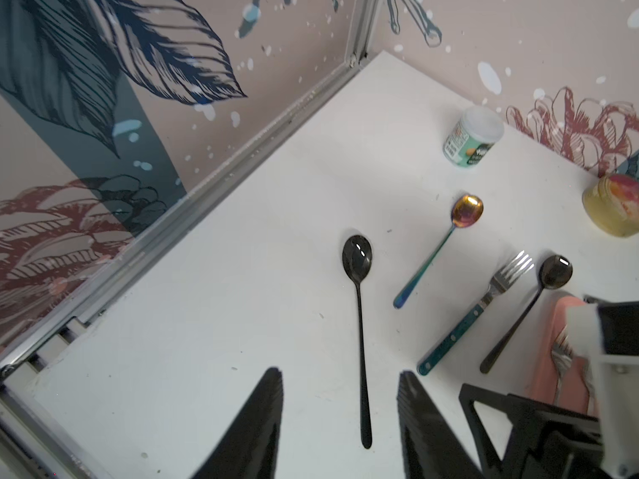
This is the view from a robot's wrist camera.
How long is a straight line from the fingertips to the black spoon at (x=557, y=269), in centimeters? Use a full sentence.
The Euclidean distance from the gripper fingertips to the black spoon at (x=557, y=269) is 43.5 cm.
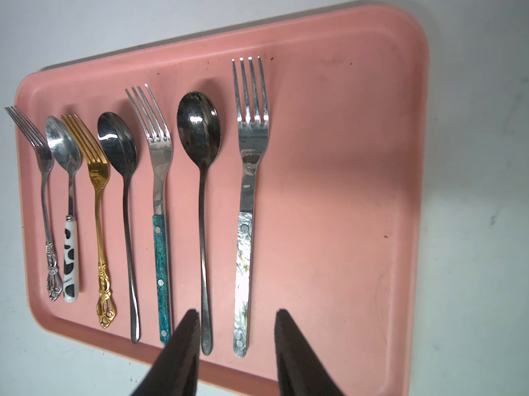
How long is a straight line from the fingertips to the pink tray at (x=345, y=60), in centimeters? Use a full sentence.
The Euclidean distance from the gripper fingertips to the pink tray is 16.7 cm.
